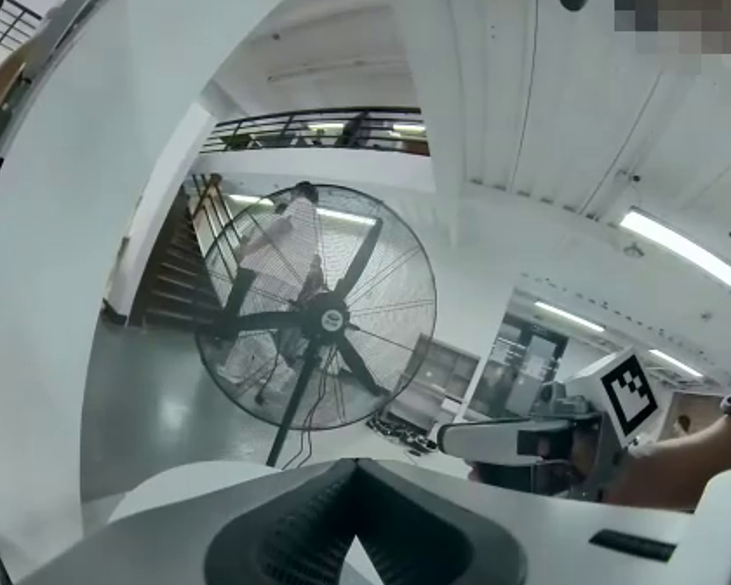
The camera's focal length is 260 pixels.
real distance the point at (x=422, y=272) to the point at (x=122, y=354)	233.2 cm
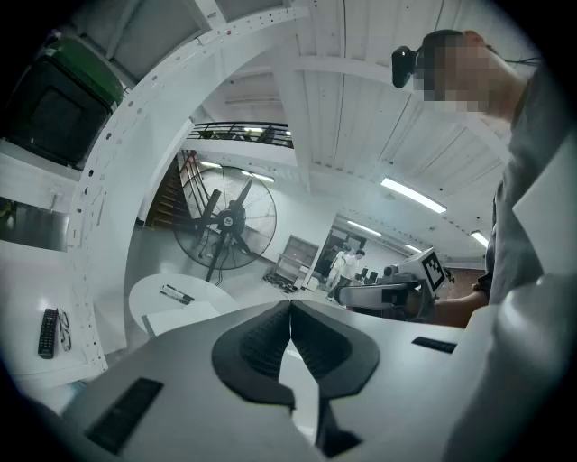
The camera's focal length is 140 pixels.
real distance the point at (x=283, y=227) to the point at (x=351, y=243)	271.1 cm
